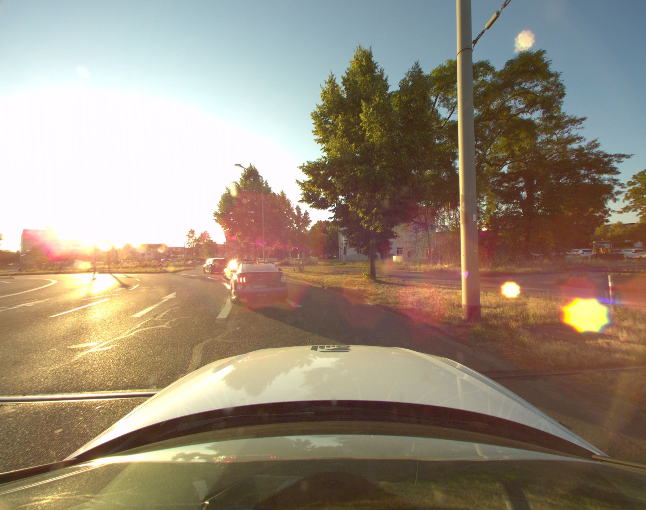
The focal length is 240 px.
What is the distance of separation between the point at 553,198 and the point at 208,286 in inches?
974

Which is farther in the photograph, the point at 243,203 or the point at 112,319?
the point at 243,203

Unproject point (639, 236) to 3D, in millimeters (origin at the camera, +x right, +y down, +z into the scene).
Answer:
(46725, -2565, 36215)

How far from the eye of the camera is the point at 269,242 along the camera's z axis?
27560 mm

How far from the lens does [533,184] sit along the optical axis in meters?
19.8

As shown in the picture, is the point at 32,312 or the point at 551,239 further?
the point at 551,239

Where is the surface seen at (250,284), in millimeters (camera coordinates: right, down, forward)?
(-2369, 950, 7455)

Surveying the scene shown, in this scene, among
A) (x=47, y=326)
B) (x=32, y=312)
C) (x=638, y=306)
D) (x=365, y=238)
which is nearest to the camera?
(x=47, y=326)

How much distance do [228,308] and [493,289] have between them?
8.87 m

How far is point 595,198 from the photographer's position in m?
18.6

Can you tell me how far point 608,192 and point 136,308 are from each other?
98.9ft

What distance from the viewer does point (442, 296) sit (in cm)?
730

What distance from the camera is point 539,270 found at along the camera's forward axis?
14.4 m

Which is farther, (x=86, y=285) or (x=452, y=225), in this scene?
(x=452, y=225)

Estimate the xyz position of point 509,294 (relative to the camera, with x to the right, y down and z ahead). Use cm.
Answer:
(561, 126, 748)

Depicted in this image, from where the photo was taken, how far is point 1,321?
563cm

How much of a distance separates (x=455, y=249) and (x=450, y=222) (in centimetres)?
314

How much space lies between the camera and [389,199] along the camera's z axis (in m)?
9.65

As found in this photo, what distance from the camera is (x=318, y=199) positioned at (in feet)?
46.3

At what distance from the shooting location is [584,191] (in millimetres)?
20521

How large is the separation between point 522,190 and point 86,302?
31120 millimetres

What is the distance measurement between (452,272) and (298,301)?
11.6m

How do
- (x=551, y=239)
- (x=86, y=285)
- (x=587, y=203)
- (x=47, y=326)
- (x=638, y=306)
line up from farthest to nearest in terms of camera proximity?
(x=551, y=239)
(x=587, y=203)
(x=86, y=285)
(x=638, y=306)
(x=47, y=326)
